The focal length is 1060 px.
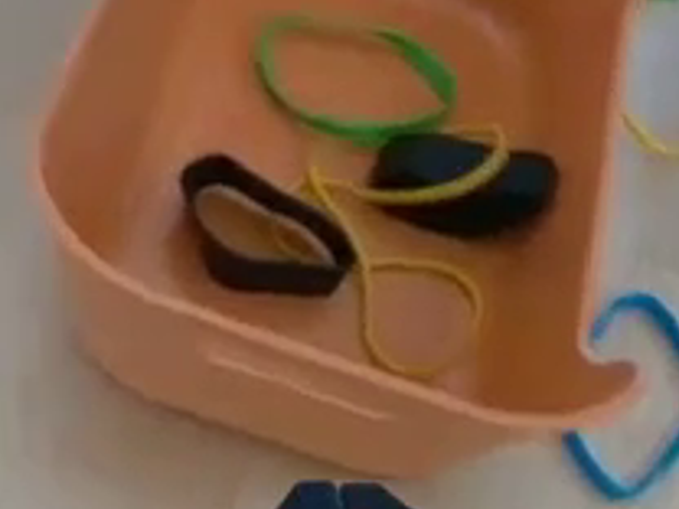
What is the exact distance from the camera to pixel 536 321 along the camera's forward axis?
0.30m

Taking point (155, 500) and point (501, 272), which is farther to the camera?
point (501, 272)

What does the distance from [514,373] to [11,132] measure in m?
0.16

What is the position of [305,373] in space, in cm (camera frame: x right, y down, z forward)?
(-0.8, 2.6, 22.5)

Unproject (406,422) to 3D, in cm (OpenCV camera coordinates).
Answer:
(1.4, 3.7, 23.5)

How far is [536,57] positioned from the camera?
14.75 inches

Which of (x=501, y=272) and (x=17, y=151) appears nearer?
(x=17, y=151)

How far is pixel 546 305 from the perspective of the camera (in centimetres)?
29.5

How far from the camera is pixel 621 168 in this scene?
1.225ft

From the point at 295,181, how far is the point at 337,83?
43mm

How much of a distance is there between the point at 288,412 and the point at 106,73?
9.5 centimetres

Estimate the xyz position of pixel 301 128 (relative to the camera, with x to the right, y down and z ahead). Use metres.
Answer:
(-0.013, -0.039, 0.338)

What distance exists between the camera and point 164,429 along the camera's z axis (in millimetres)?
279

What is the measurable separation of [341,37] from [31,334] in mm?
149

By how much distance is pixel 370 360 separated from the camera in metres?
0.30

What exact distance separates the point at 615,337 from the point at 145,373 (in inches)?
6.12

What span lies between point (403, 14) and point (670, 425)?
0.529ft

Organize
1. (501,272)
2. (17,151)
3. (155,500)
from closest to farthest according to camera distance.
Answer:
(155,500) < (17,151) < (501,272)

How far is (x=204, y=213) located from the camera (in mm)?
310

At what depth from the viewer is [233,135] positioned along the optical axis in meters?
0.33

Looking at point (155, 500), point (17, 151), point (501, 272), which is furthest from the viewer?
point (501, 272)

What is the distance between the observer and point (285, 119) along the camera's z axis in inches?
13.33
